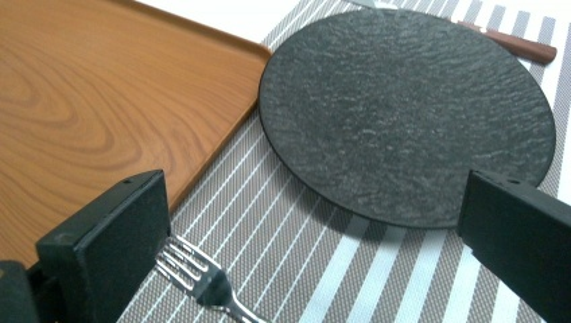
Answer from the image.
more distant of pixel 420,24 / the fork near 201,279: pixel 420,24
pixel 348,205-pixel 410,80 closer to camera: pixel 348,205
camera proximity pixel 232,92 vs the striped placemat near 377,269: the striped placemat near 377,269
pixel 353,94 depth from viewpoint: 23.3 centimetres
